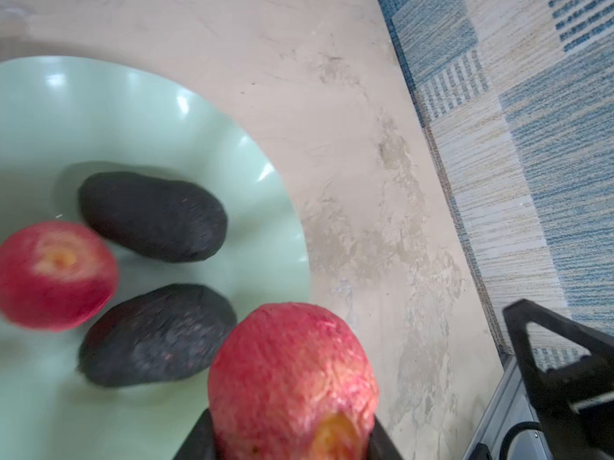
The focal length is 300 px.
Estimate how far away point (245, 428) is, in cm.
7.3
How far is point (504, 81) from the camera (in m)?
0.463
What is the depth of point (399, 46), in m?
0.564
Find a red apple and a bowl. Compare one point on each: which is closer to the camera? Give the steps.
Red apple: pixel (292, 383), depth ≈ 7.4 cm
Bowl: pixel (21, 446), depth ≈ 13.3 cm
Comparison: 7.4 < 13.3
Closer: red apple
